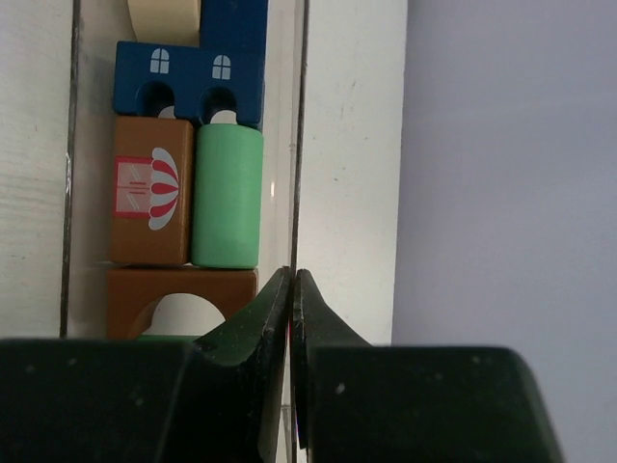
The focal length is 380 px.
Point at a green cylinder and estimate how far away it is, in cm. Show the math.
Position in the image: (229, 149)
Endpoints: (224, 268), (230, 124)
Size in pixels = √((230 − 224)² + (268 − 124)²) = 144 px
Real size ≈ 5.9 cm
Distance from the camera = focal length × real size ÷ size in pixels = 380 × 5.9 ÷ 144 = 15.6 cm
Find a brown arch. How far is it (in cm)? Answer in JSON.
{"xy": [136, 289], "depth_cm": 15.1}
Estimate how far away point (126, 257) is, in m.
0.149
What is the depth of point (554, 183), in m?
0.496
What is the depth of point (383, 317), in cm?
48.6
